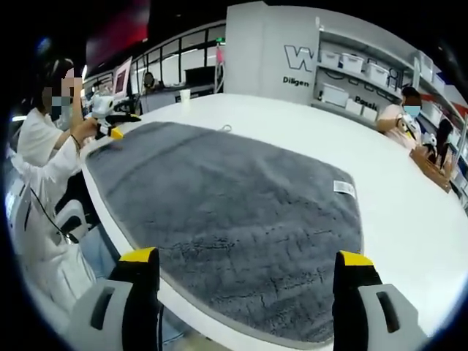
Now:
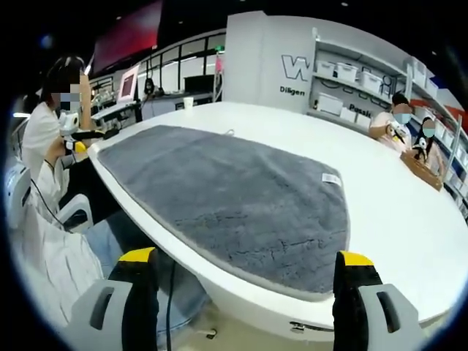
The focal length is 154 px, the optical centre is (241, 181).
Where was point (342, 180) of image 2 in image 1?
[355, 189]
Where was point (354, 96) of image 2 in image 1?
[360, 87]
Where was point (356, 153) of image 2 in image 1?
[367, 151]
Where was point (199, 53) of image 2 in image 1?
[200, 45]
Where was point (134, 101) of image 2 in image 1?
[126, 97]
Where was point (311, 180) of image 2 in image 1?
[320, 191]
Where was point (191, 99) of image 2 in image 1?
[187, 92]
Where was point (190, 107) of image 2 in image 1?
[187, 100]
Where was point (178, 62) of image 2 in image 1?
[178, 55]
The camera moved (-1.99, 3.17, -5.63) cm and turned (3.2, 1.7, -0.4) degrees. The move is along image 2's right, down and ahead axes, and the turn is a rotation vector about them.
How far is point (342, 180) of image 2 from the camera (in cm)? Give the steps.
Match in image 1: (355, 189)
Lens distortion: too large to triangulate
Depth by eye: about 31.2 cm
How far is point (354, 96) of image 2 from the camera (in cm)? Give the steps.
Match in image 1: (360, 87)
Lens distortion: too large to triangulate
Depth by eye: about 180.5 cm
